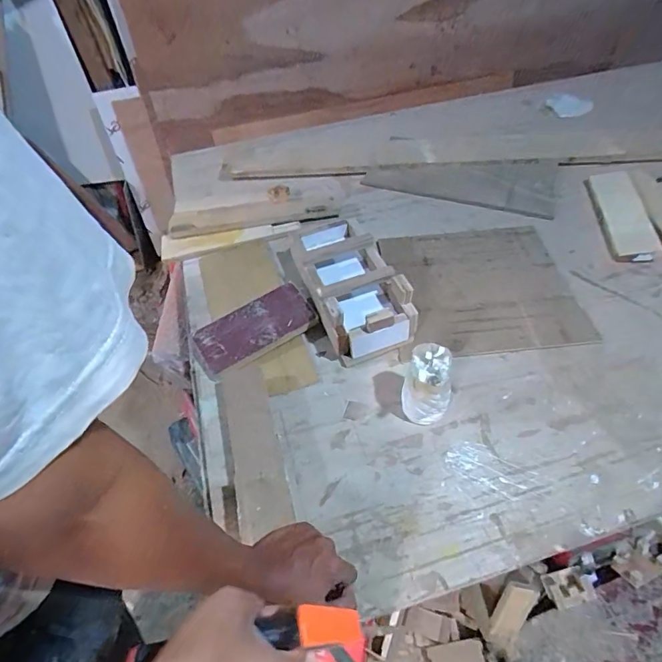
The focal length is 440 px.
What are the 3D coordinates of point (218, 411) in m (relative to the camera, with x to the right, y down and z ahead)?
(-0.167, 0.119, 0.653)

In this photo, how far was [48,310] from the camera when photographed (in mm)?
172

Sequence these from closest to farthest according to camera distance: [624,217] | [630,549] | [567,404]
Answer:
[567,404] → [624,217] → [630,549]

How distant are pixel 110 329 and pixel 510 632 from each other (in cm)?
106.8

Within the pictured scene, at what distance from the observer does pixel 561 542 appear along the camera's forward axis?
0.520 m

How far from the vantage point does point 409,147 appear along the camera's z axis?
3.618ft

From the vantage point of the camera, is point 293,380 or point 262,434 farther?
point 293,380

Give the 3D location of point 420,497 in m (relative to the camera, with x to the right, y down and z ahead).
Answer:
(0.114, 0.213, 0.565)

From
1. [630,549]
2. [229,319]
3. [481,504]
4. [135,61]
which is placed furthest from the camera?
[135,61]

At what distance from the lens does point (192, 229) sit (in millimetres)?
908

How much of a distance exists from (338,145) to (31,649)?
3.650 feet

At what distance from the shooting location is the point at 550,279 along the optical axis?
2.566 ft

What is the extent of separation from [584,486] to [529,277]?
0.375 meters

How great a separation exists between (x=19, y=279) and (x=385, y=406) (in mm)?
539

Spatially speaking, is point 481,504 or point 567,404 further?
point 567,404

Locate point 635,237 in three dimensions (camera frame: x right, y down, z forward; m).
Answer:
(0.572, -0.176, 0.827)

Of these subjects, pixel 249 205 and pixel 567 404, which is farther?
pixel 249 205

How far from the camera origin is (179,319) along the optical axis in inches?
34.93

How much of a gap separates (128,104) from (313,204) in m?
0.936

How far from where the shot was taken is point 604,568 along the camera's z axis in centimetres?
98.7

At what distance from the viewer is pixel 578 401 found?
2.081ft

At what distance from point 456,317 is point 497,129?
602 mm

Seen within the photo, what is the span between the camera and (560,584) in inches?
38.48
